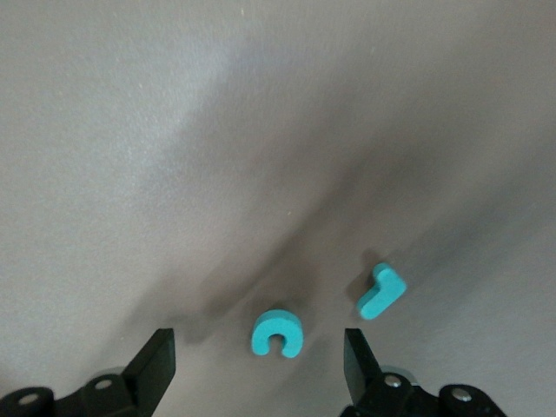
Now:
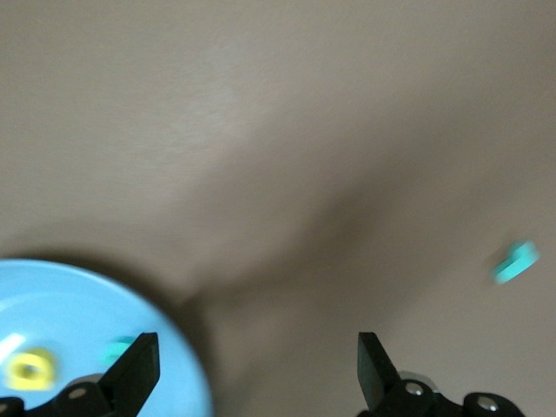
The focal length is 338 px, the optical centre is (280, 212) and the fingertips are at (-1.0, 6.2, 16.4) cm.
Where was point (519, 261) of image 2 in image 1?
[386, 290]
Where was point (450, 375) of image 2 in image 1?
out of view
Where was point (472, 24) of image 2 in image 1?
out of view
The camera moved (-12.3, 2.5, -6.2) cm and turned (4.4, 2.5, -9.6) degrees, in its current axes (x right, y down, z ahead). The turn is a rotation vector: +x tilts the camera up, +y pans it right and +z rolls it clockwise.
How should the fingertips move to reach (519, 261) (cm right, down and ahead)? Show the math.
Match in image 1: (386, 290)
Lens distortion: small
With the camera's turn undone = (386, 290) rotated by (-4.4, -2.5, 9.6) degrees = (356, 332)
Disparity in x = 356 - 519 = -163 px
Pixels from centre = 356 - 280 = 76 px
Depth = (focal length * move right - pixels from centre * move ahead) / disparity = (338 * (-12.3) - 76 * (-6.2)) / (-163) = (-4157.4 - (-471.2)) / (-163) = -3686.2 / (-163) = 22.6 cm
Right of the camera = (x - centre x) * depth / focal length = (519 - 280) * 22.6 / 338 = 16.0 cm
Down from the camera = (y - centre y) * depth / focal length = (261 - 212) * 22.6 / 338 = 3.3 cm
From the fingertips = (right, down, depth) - fingertips = (16.0, 3.3, 22.6) - (-1.0, 6.2, 16.4) = (17.0, -2.9, 6.2) cm
Between the fingers? no
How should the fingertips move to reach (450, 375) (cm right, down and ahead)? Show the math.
Match in image 1: out of view, so can't triangulate
Estimated depth: about 23.8 cm
Right of the camera: about 12.1 cm
Down from the camera: about 11.7 cm
From the fingertips = (right, down, depth) - fingertips = (12.1, 11.7, 23.8) - (-1.0, 6.2, 16.4) = (13.1, 5.5, 7.4) cm
Between the fingers? no
